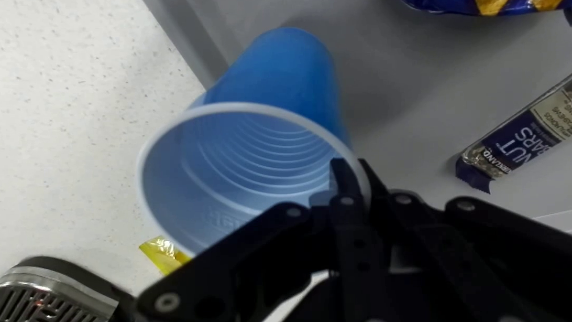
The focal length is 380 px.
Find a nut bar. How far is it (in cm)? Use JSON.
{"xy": [530, 134], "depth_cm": 27.6}
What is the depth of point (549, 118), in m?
0.267
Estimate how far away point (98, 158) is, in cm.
36.9
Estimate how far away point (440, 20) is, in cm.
25.0
